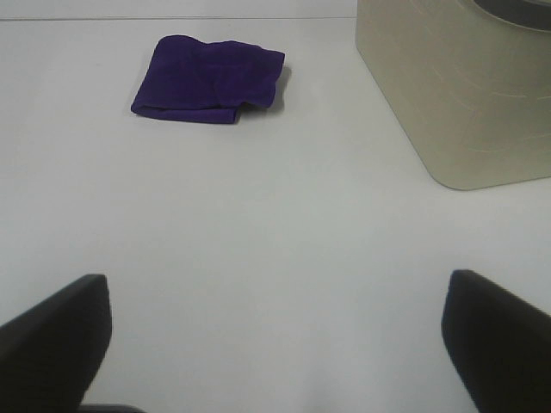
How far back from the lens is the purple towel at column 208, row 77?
about 54.3 centimetres
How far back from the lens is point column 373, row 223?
about 42.5 centimetres
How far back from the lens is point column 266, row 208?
about 43.7 centimetres
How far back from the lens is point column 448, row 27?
about 37.2 centimetres
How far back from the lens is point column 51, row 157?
about 48.9 centimetres
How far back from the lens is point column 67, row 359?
about 9.7 centimetres
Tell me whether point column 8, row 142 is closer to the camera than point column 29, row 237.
no
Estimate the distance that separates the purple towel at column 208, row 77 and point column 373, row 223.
about 27.7 centimetres
